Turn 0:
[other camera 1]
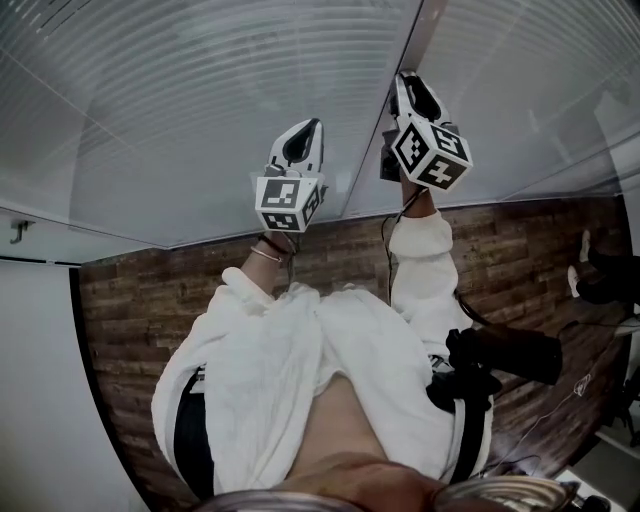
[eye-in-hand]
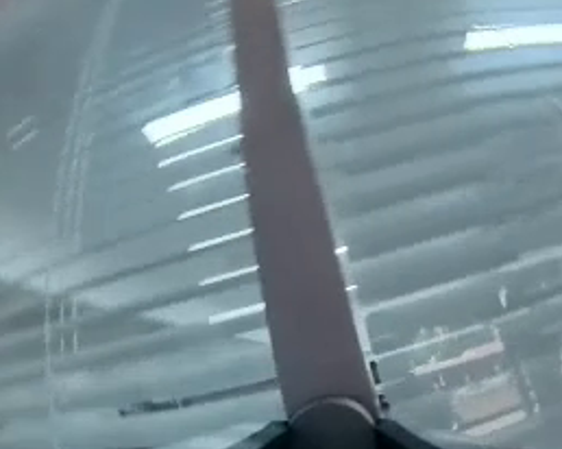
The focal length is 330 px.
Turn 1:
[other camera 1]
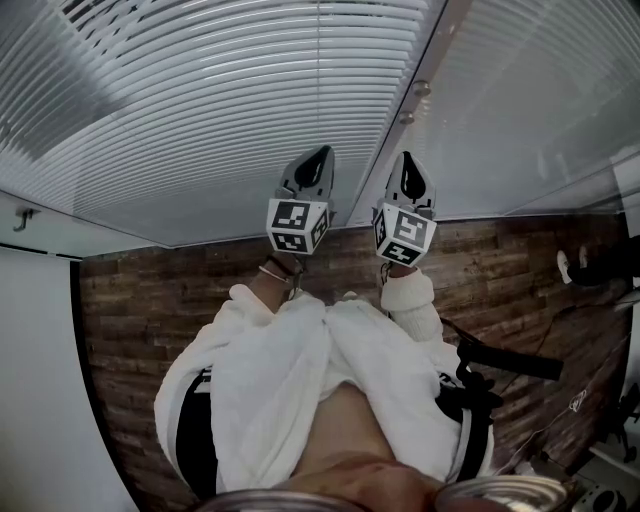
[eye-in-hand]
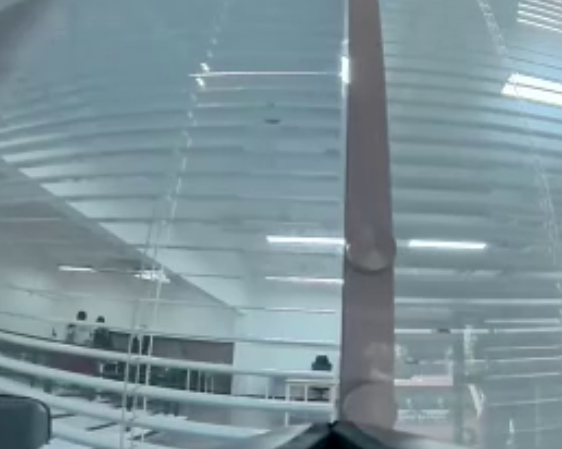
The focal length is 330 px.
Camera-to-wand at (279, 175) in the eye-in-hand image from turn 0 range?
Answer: Approximately 142 millimetres.
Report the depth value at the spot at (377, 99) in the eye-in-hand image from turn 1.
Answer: About 254 millimetres from the camera.
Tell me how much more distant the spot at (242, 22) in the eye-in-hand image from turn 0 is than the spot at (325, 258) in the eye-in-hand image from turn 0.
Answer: Estimated 78 millimetres.
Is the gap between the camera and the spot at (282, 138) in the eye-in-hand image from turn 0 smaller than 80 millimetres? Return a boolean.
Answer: false
